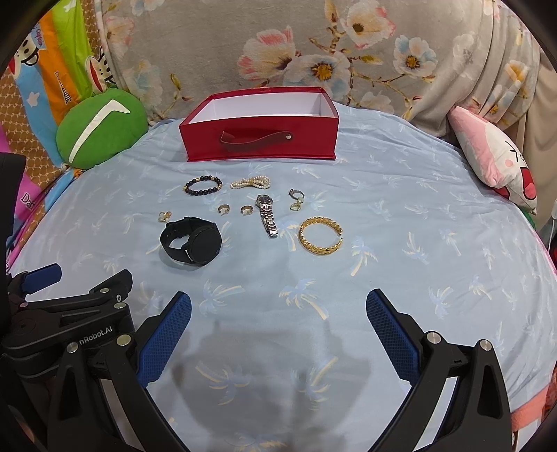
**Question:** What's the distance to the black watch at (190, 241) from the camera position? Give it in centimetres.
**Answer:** ~22.1 centimetres

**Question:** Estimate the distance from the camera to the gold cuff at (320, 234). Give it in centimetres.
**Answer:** ~28.1 centimetres

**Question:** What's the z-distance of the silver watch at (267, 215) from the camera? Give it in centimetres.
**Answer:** ~29.7 centimetres

